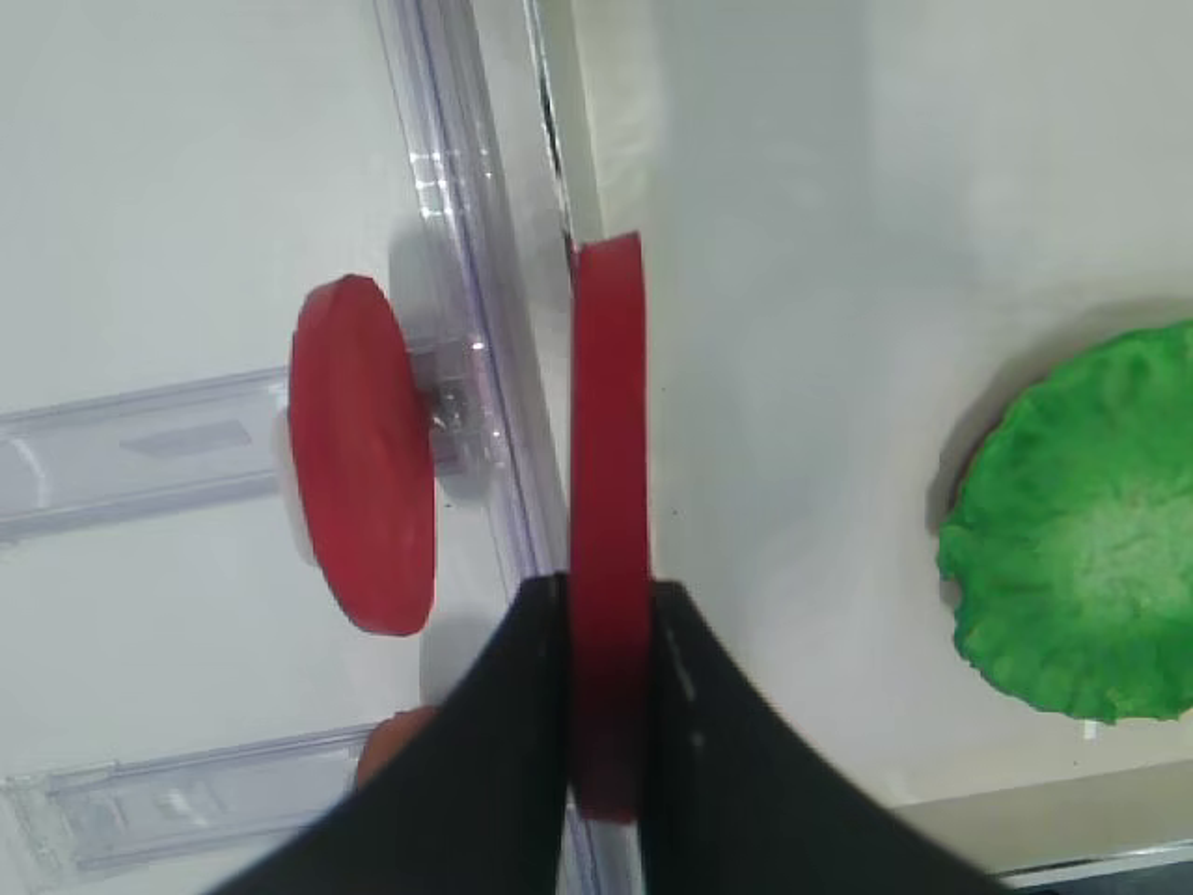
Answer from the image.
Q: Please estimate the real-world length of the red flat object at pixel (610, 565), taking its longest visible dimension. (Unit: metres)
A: 0.068 metres
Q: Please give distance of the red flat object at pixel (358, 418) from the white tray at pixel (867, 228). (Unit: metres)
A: 0.137 metres
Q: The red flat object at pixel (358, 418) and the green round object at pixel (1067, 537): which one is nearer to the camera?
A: The red flat object
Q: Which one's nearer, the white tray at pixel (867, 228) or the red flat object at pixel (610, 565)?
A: The red flat object
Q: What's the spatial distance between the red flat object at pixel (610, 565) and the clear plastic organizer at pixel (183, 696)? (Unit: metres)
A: 0.228 metres
